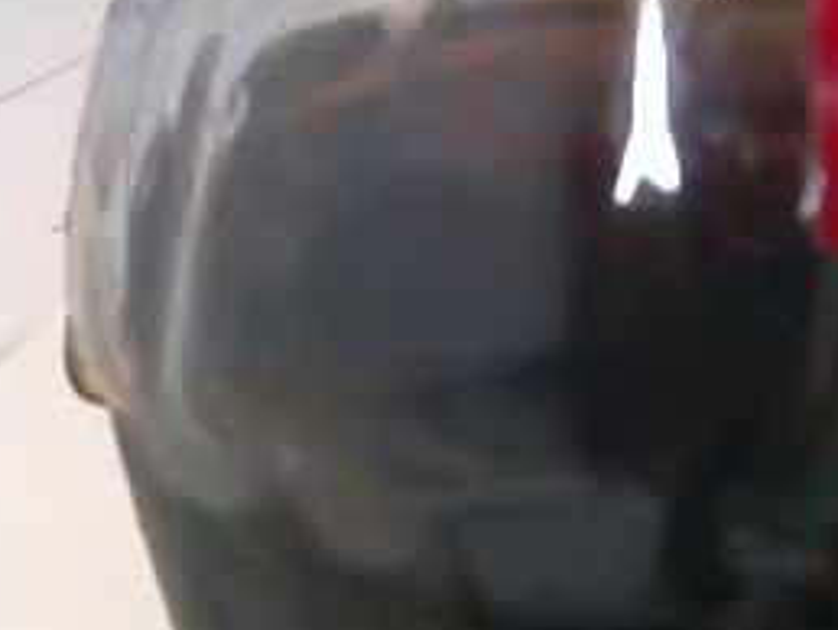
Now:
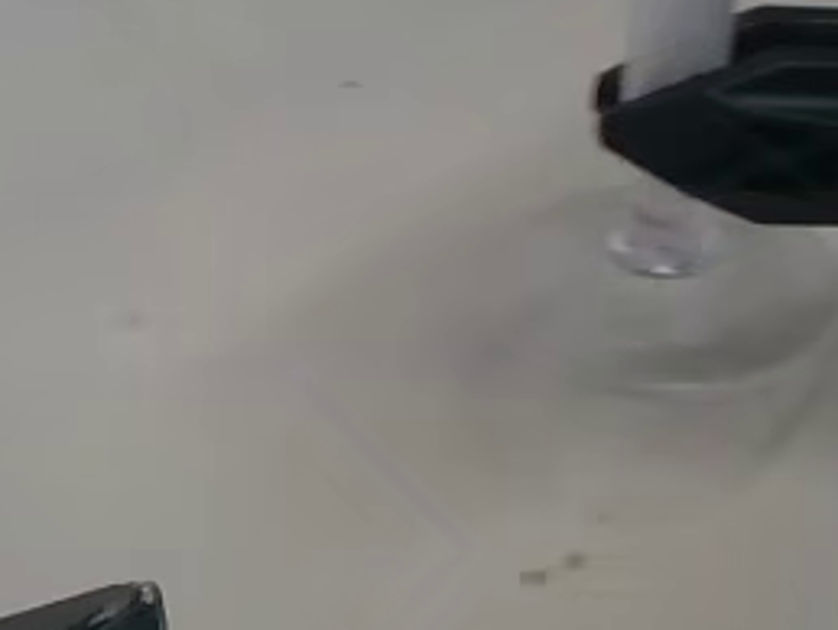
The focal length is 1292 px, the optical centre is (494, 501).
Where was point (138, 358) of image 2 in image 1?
out of view
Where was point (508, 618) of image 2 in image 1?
out of view
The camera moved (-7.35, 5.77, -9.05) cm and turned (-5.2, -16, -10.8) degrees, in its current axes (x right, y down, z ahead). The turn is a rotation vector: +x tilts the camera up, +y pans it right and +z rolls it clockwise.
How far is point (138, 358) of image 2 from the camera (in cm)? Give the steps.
Match in image 1: out of view, so can't triangulate
Estimated depth ≈ 27.0 cm
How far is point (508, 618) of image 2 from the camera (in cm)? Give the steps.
Match in image 1: out of view, so can't triangulate
Estimated depth ≈ 21.7 cm
